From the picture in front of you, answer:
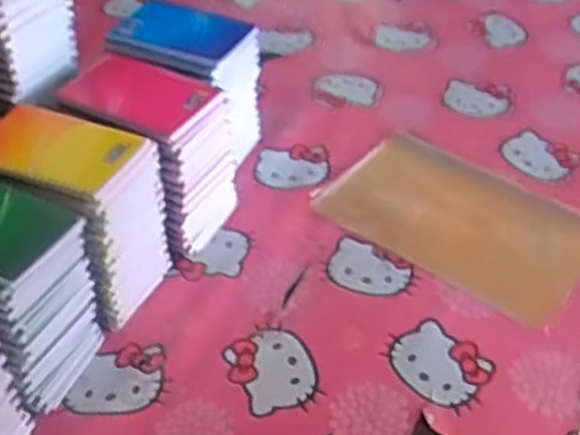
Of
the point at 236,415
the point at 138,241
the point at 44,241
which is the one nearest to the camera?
the point at 44,241

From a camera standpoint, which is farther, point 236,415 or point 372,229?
point 372,229

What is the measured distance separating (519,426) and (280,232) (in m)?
0.30

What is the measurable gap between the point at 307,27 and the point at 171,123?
1.525ft

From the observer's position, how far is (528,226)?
0.84 m

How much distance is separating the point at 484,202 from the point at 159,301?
1.166 feet

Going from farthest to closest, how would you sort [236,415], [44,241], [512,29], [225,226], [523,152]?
[512,29] → [523,152] → [225,226] → [236,415] → [44,241]

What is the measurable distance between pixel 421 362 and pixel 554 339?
122 mm

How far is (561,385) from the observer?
0.68 metres

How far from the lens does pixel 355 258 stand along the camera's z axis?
786mm

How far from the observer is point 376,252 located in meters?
0.79

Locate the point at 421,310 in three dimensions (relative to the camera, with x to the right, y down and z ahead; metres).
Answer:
(0.119, 0.084, 0.737)

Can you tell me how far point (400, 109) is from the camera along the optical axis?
101.4cm

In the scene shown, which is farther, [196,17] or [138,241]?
[196,17]

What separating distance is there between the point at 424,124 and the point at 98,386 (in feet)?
1.75

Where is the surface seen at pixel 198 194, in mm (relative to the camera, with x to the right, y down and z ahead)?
(-85, -21, 749)

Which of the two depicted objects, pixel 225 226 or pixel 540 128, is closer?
pixel 225 226

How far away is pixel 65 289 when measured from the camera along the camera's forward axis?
626mm

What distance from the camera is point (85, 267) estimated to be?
25.16 inches

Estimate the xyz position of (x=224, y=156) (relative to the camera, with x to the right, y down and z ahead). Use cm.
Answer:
(-6.3, -5.9, 77.9)

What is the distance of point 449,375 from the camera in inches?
27.02

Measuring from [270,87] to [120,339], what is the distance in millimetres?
425

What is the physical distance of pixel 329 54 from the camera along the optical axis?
107.8 centimetres
